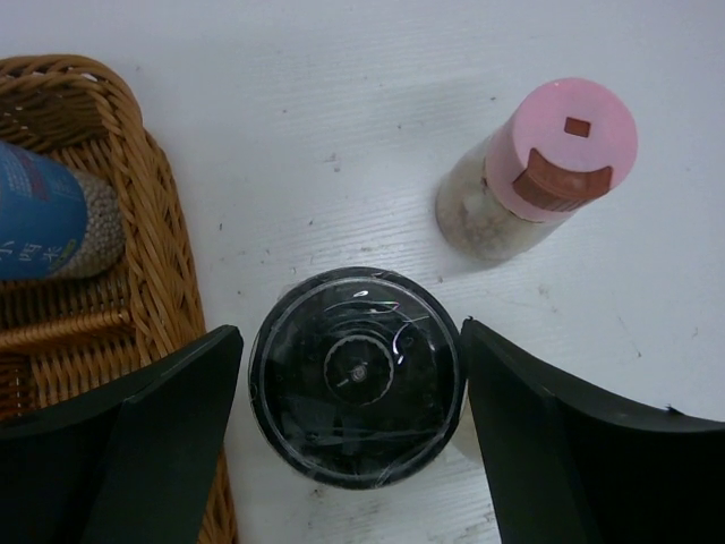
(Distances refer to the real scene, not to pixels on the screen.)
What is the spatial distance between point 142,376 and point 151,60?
0.24 meters

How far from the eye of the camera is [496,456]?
11.0 cm

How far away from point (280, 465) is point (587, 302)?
0.658ft

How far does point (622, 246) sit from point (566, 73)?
11.4 cm

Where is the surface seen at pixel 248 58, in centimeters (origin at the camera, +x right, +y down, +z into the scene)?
(-7.1, -13.3, 27.1)

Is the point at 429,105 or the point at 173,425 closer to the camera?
the point at 173,425

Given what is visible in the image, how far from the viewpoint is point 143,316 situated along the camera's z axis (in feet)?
0.64

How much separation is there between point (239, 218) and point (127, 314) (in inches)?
3.50

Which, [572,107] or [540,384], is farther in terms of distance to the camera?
[572,107]

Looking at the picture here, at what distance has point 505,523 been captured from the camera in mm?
104

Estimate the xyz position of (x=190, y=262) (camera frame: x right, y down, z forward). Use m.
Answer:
(-0.097, -0.008, 0.249)

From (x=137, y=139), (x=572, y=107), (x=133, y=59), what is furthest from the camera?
(x=133, y=59)

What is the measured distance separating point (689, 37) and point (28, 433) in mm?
379

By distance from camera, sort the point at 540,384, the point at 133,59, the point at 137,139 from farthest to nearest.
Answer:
1. the point at 133,59
2. the point at 137,139
3. the point at 540,384

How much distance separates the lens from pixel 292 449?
0.12 m

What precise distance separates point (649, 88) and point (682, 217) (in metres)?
0.08

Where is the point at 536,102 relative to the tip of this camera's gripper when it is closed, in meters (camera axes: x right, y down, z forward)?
(0.067, -0.082, 0.012)

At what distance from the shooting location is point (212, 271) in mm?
257

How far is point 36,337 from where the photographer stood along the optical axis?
0.19 m

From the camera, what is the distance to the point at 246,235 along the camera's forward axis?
259 mm

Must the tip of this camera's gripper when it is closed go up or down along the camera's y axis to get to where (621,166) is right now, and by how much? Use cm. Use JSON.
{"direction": "up", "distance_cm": 5.9}

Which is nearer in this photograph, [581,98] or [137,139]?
[581,98]

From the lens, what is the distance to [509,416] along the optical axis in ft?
0.33

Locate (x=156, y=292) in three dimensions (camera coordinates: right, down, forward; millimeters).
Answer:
(-91, 7, 194)

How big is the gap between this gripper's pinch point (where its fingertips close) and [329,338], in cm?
2.5

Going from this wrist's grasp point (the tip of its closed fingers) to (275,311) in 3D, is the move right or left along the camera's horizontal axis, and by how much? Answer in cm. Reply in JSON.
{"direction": "left", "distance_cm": 2.1}

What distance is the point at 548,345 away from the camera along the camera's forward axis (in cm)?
25.8
